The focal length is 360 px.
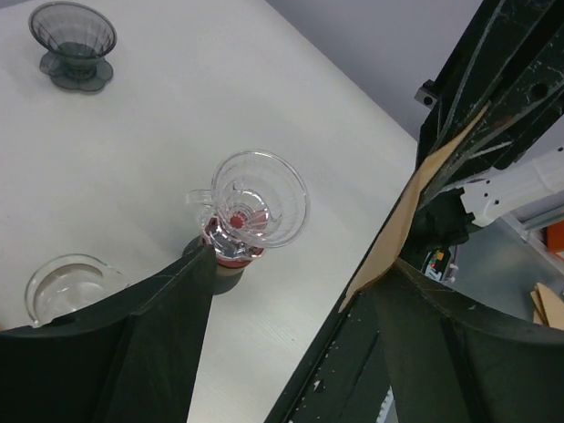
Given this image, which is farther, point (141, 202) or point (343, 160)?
point (343, 160)

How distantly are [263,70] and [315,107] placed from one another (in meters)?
0.131

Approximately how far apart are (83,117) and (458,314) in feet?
1.953

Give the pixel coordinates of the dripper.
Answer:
(260, 199)

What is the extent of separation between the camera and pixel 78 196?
1.605ft

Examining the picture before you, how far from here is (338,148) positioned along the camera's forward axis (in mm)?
731

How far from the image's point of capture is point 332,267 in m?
0.606

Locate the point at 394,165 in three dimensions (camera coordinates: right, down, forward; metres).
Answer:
(0.247, -0.102, 0.781)

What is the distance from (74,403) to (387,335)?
0.309 ft

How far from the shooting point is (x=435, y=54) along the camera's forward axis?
2.502 feet

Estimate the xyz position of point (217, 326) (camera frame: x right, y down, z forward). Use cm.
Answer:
(-8.9, 15.9, 49.1)

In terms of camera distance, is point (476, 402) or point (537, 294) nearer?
point (476, 402)

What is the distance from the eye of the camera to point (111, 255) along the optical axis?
0.475 meters

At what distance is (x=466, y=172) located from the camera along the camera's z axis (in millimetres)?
215

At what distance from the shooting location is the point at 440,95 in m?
0.234

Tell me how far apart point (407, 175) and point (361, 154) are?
12.3cm

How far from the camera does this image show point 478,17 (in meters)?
0.195

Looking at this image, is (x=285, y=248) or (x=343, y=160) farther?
(x=343, y=160)
